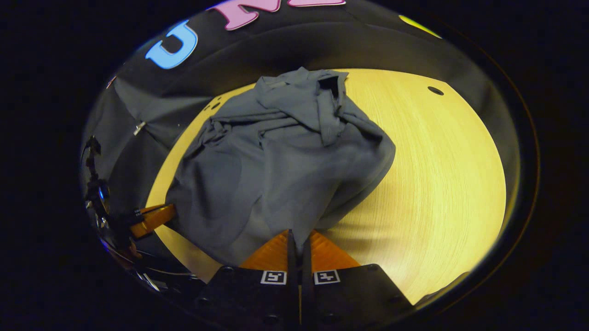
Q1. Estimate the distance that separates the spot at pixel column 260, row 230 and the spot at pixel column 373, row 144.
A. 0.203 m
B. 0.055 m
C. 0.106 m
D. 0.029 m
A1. A. 0.203 m

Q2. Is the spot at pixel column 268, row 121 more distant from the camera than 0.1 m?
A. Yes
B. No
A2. A. Yes

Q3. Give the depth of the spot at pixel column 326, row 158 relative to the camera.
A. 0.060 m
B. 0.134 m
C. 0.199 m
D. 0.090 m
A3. C. 0.199 m

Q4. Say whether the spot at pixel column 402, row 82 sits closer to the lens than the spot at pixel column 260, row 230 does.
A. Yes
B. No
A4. B. No

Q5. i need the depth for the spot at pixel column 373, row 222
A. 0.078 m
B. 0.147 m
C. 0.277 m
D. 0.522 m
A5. B. 0.147 m

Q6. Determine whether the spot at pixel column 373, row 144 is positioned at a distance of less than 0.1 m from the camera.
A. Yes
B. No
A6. B. No

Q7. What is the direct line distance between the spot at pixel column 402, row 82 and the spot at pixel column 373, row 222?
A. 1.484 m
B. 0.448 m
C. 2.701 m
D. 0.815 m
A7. B. 0.448 m

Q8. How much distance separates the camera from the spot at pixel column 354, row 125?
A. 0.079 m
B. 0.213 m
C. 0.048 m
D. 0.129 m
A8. B. 0.213 m

